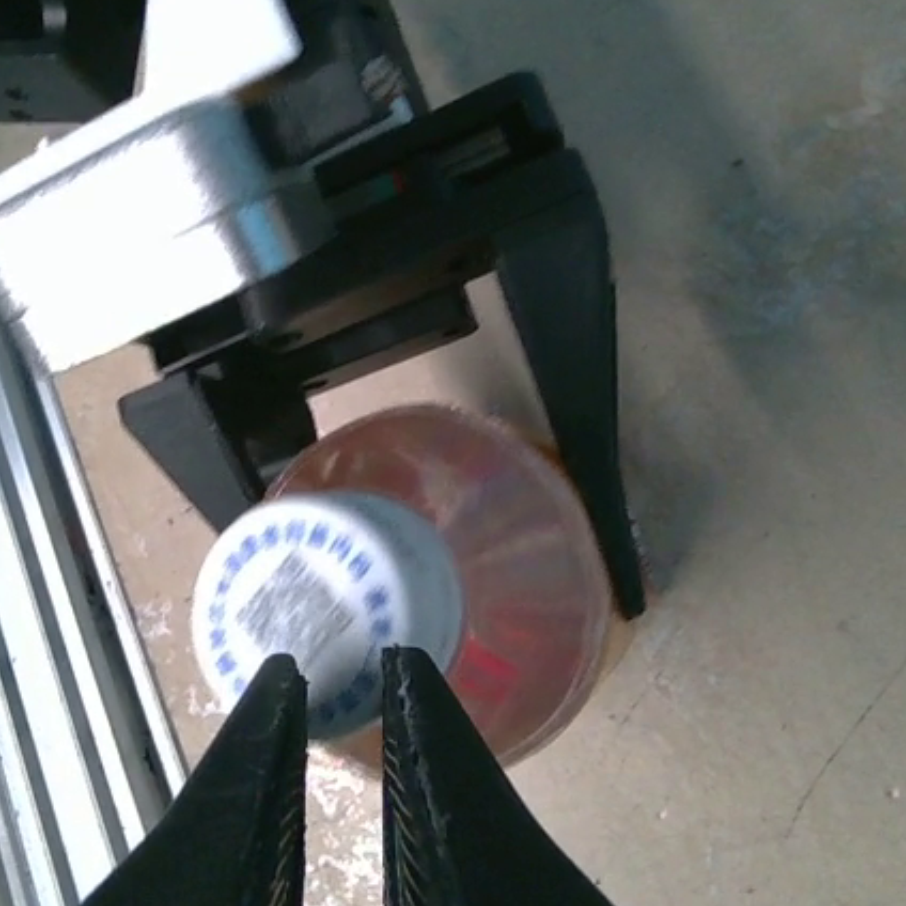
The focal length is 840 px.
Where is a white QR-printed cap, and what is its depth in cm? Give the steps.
Position in the image: (325, 580)
Opposite edges: (193, 615), (462, 615)
Apparent span = 462 - 193 = 269 px
True span ≈ 3.3 cm
Distance from the camera = focal length × true span / apparent span = 840 × 3.3 / 269 = 10.3 cm
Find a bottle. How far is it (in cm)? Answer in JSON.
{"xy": [473, 543], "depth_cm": 12.5}
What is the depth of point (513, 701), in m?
0.12
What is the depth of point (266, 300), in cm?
16.2
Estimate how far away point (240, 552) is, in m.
0.10
